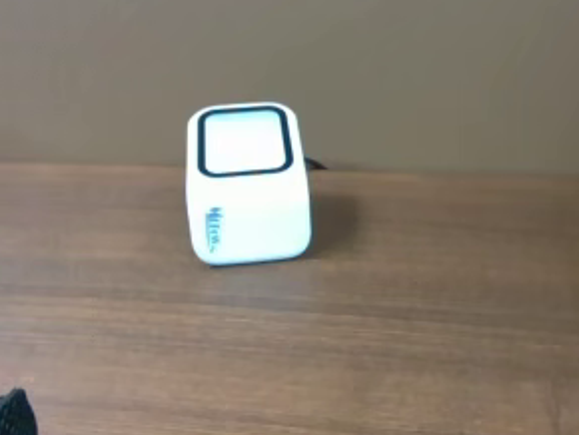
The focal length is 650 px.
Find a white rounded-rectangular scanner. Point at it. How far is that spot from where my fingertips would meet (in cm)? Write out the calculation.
Where the fingertips would meet: pixel (345, 429), depth ≈ 9.5 cm
White rounded-rectangular scanner: pixel (244, 154), depth ≈ 50.4 cm
Ahead = object depth − fingertip depth = 50.4 − 9.5 = 40.9 cm
Right of the fingertips ≈ -7.9 cm
Down from the fingertips ≈ -6.4 cm
Total distance = √(ahead² + right² + down²) = √(40.9² + (-7.9)² + (-6.4)²) = 42.1 cm
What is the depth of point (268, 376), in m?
0.381
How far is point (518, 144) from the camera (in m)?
0.616
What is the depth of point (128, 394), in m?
0.370
